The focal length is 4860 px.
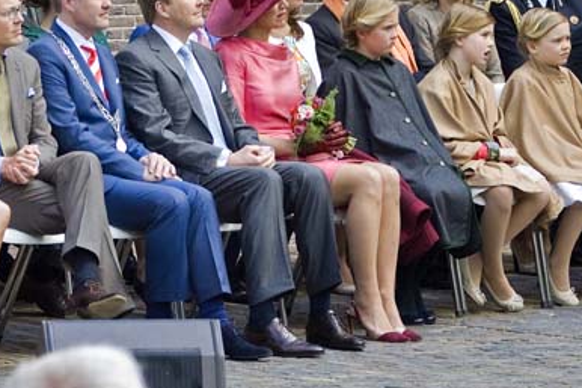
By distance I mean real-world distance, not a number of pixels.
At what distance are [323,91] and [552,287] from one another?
1902 mm

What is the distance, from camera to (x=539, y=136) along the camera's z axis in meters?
22.8

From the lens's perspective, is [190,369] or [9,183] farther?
[9,183]

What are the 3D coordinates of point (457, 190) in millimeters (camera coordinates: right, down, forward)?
(735, -13, 21484)

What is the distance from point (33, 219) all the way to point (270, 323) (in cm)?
125

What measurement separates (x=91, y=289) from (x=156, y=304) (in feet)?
1.58

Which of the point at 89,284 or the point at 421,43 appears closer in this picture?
the point at 89,284

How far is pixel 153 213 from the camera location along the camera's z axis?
1918 centimetres

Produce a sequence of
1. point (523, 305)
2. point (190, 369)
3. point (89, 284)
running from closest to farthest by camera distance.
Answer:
point (190, 369) → point (89, 284) → point (523, 305)

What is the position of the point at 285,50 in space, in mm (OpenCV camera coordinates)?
(-23, -633, 21487)

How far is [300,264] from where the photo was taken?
68.3ft

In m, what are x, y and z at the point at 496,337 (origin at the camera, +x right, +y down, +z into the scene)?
(0.88, 0.62, 20.91)

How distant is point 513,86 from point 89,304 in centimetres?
456

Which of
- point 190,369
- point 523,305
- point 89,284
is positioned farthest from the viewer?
point 523,305

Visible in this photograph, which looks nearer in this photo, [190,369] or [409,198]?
[190,369]

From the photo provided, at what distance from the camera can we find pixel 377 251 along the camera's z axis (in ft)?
68.0

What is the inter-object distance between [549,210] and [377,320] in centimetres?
199

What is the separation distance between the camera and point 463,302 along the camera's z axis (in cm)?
2217

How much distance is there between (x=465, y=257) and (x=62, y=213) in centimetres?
348

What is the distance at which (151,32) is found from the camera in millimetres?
20493

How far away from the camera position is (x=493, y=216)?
72.3ft

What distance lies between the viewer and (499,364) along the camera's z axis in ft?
64.0

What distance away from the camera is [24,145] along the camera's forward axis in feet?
63.2
